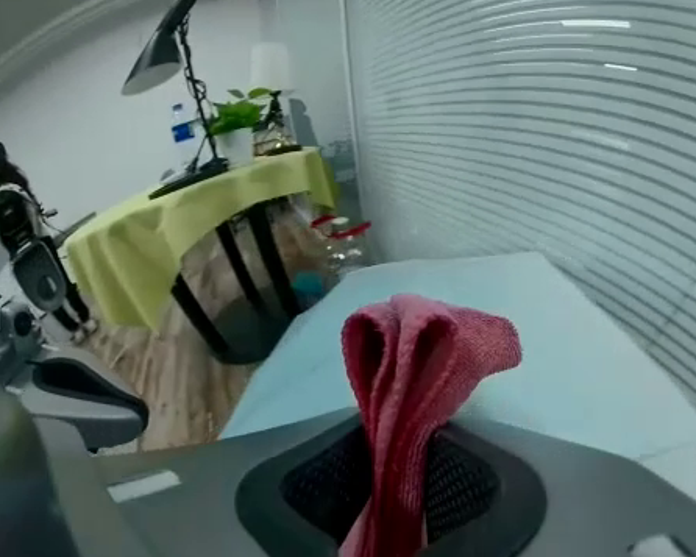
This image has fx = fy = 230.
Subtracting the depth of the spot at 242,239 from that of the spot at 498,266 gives -205.0 cm.
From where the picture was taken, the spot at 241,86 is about 60.1 cm away.
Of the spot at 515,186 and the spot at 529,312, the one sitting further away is the spot at 515,186.
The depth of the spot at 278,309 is 131.7 cm.
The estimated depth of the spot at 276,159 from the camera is 61.2 cm.
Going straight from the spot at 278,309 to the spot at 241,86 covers 103.6 cm.
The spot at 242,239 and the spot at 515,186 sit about 241.5 cm from each other.
